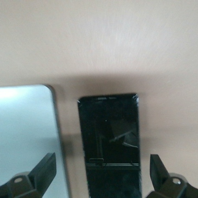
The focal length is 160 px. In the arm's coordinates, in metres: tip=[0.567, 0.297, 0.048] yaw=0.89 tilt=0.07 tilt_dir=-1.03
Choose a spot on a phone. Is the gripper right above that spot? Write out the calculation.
Phone: at (109, 140)
Going straight down, the gripper lands at: (106, 142)
Offset right in the picture ≈ 0.002 m
Offset up in the picture ≈ 0.002 m
Picture right, in the arm's axes = (cos(yaw), sin(yaw)) = (cos(0.89), sin(0.89)) = (0.629, 0.777)
Picture up, in the arm's axes = (-sin(yaw), cos(yaw)) = (-0.777, 0.629)
Move = offset right × picture right + offset up × picture up = 0.002 × (0.629, 0.777) + 0.002 × (-0.777, 0.629) = (0.000, 0.003) m
Target = tip + move = (0.567, 0.297) + (0.000, 0.003) = (0.567, 0.300) m
Distance to move = √(0.000² + 0.003²) = 0.003 m
Lined up (within 0.02 m)? 0.003 < 0.02, so yes
